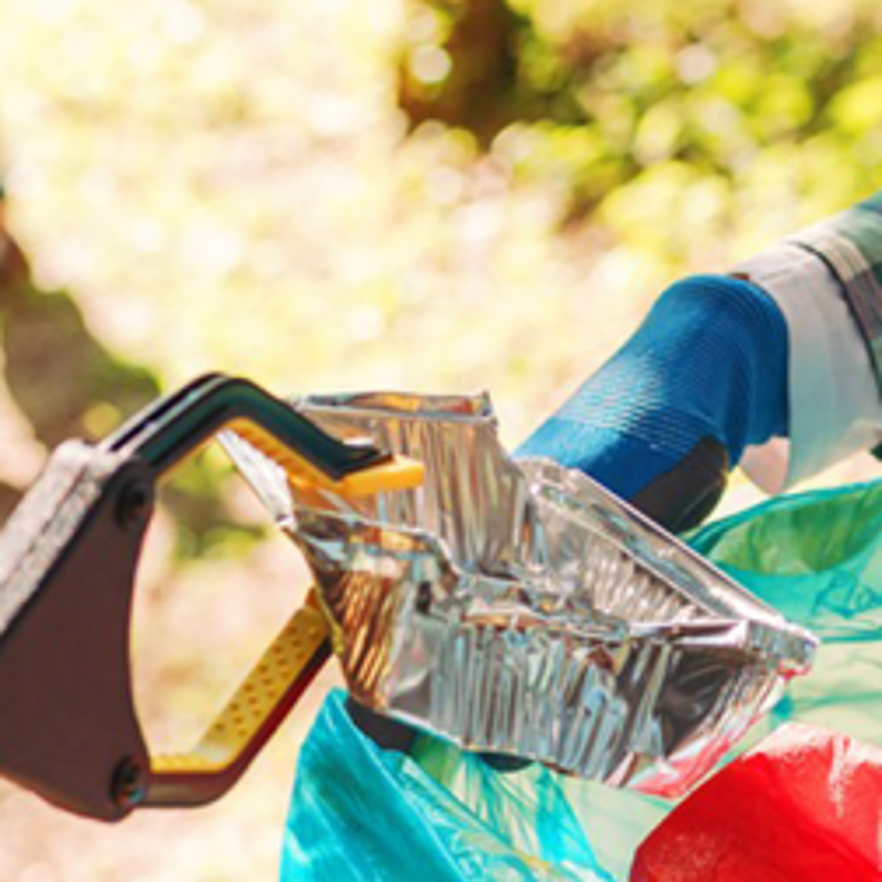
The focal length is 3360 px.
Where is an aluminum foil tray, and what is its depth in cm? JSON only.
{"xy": [530, 603], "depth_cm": 95.9}
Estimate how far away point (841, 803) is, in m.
1.017
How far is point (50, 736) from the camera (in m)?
0.821
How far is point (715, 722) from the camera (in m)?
0.954
